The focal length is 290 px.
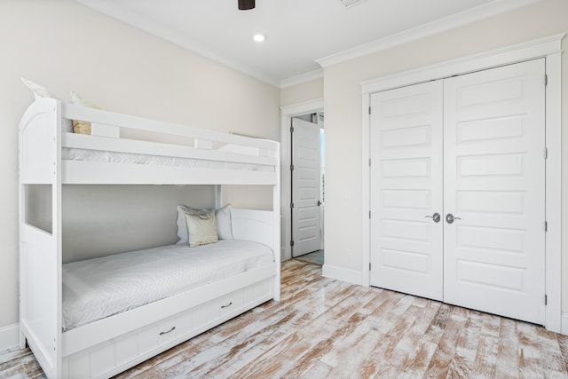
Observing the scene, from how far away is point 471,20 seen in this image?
2652mm

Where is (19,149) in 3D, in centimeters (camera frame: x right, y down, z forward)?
(-190, -29, 208)

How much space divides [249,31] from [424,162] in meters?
2.23

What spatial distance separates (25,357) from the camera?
1.94 meters

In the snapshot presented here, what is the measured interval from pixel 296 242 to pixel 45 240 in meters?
3.45

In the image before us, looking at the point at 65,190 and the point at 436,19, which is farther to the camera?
the point at 436,19

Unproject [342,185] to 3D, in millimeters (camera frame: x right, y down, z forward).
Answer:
(710, -54, 3547)

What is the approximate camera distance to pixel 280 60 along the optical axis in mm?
3688

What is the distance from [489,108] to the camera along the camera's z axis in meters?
2.57

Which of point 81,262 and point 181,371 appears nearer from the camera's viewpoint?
point 181,371

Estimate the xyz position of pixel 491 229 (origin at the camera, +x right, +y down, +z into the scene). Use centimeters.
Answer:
(184, 36, 258)

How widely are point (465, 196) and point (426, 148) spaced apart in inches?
23.0

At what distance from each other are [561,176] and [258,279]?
2605 millimetres

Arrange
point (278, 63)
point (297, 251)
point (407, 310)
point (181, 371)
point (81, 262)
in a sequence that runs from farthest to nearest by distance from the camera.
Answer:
point (297, 251), point (278, 63), point (407, 310), point (81, 262), point (181, 371)

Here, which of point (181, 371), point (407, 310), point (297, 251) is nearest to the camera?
point (181, 371)

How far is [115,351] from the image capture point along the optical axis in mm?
1733

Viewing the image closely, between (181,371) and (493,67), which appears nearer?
(181,371)

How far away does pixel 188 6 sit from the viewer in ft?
8.44

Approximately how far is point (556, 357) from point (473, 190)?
1.33 metres

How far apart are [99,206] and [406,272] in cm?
303

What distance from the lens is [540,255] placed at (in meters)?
2.37

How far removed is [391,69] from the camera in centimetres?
315

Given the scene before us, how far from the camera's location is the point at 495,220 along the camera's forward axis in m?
2.56
